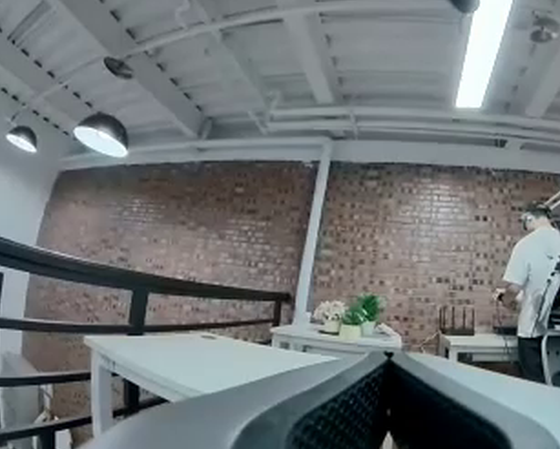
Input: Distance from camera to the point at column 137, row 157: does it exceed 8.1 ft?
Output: Yes.
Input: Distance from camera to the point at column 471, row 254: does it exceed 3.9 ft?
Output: Yes.
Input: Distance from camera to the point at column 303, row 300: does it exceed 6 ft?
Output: Yes.
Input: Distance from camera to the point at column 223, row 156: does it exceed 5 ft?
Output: Yes.
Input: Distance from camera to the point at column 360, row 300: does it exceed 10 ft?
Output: No.
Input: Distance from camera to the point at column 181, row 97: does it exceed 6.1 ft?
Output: Yes.
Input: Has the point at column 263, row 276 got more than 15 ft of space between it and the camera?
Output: No.
